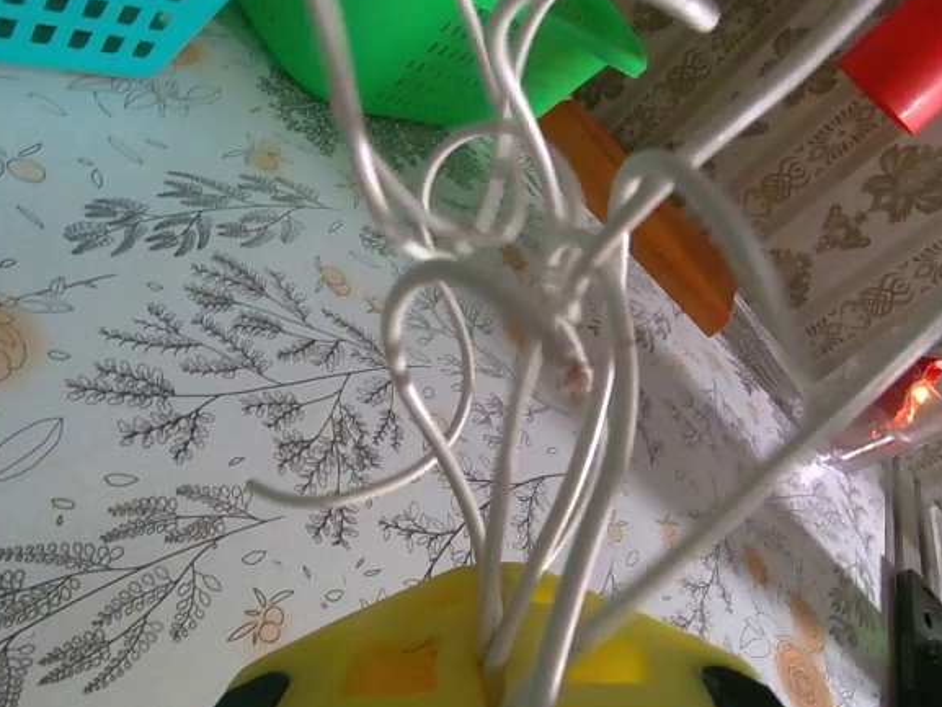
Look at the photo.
Q1. is the teal basket near <102, 23> close enough for the fingertips if they can only reach 9.7 cm?
A1. no

Q2. Direction check: does moving the teal basket near <102, 23> to the green basket near <408, 43> mean going left or right in the image?
A2. right

Q3. Will moving the gripper forward by 16 cm overshoot the green basket near <408, 43> at the fingertips?
A3. no

